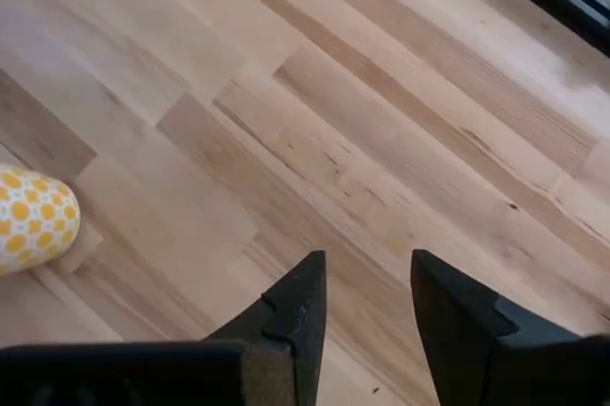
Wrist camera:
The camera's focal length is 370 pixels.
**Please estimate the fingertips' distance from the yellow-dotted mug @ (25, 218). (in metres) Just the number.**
0.231

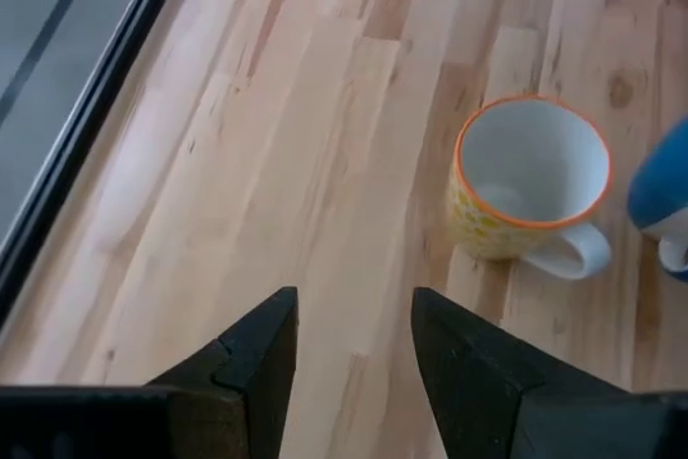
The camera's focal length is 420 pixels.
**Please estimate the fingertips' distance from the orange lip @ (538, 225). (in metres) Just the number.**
0.156

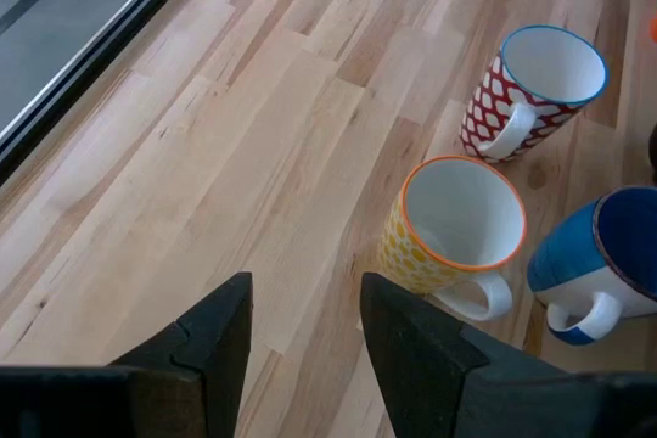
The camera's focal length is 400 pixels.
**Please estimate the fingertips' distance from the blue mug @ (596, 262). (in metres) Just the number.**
0.259

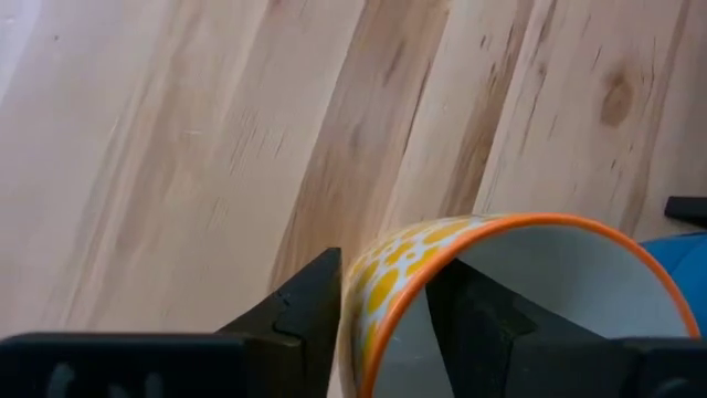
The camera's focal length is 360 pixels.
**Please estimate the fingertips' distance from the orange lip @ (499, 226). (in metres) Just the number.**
0.044

